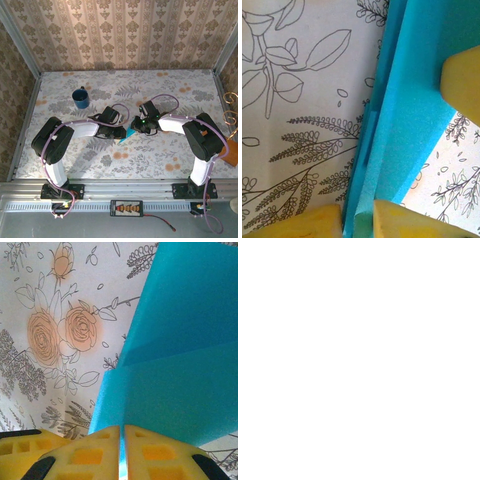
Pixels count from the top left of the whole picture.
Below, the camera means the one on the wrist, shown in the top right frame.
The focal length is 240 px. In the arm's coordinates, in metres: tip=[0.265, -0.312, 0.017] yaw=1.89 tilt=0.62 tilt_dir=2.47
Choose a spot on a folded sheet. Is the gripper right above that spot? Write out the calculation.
Folded sheet: pixel (430, 86)
Spot straight below the gripper: (355, 213)
Offset right in the image ≈ 0.030 m
Offset up in the image ≈ 0.048 m
Image right, in the arm's axes = (cos(yaw), sin(yaw)) = (cos(1.89), sin(1.89)) = (-0.314, 0.949)
Image up, in the arm's axes = (-sin(yaw), cos(yaw)) = (-0.949, -0.314)
Move = offset right · image right + offset up · image up = 0.030 · (-0.314, 0.949) + 0.048 · (-0.949, -0.314) = (-0.055, 0.013) m
New position = tip + move = (0.265, -0.312) + (-0.055, 0.013) = (0.210, -0.299) m
Length of the move = √((-0.055)² + 0.013²) = 0.057 m
Lined up (within 0.02 m)? 0.057 ≥ 0.02, so no
